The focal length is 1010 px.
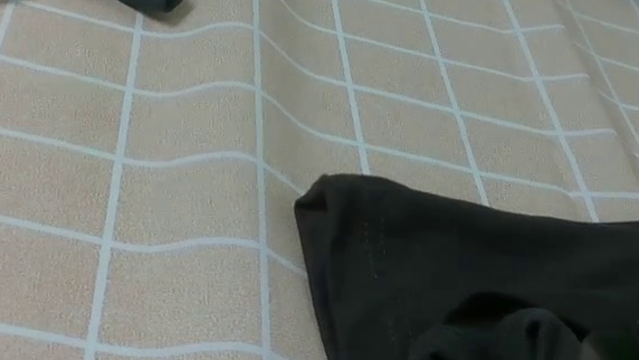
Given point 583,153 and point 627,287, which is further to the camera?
point 583,153

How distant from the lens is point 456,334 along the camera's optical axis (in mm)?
310

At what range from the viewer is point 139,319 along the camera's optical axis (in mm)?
292

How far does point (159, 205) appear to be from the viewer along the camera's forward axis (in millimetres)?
330

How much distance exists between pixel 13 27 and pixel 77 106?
4.8 centimetres

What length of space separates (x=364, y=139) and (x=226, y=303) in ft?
0.39

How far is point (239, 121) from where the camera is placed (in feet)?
1.23

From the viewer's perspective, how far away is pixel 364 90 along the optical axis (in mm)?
428

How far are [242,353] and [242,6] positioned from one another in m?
0.18

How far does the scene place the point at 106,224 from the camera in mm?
315

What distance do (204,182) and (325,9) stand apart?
15.4 cm

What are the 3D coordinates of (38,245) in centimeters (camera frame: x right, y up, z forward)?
(-8.4, -2.0, 29.9)

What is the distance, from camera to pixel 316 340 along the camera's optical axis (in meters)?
0.31

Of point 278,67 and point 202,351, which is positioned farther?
point 278,67

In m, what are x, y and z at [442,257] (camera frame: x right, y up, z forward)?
(0.042, -0.026, 0.346)

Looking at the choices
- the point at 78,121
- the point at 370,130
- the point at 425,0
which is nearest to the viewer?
the point at 78,121

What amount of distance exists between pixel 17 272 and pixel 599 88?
0.32 m

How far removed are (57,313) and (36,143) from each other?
0.237 ft

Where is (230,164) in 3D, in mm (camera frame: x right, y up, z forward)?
(-31, 5, 356)

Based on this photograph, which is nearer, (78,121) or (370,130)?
(78,121)

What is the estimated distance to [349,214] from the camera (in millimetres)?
342

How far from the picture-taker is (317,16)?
0.46 meters

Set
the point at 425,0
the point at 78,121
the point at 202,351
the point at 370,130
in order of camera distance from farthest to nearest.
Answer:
the point at 425,0
the point at 370,130
the point at 78,121
the point at 202,351
